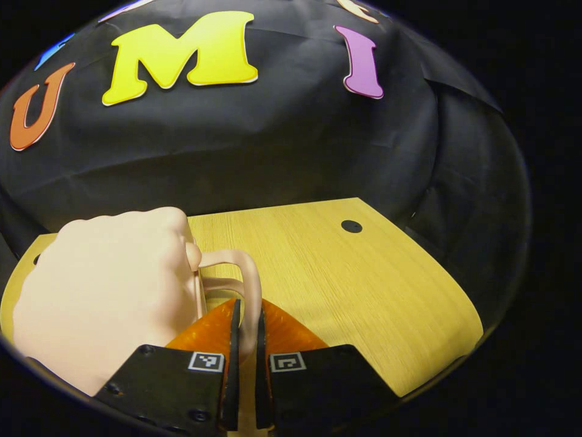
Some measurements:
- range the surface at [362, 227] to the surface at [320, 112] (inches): 13.0
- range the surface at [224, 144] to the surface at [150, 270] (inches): 13.9
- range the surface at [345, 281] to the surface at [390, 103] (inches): 23.2
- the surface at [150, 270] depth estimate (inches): 4.0
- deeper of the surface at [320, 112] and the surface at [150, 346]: surface at [320, 112]
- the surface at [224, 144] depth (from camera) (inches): 14.5
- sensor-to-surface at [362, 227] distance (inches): 17.4
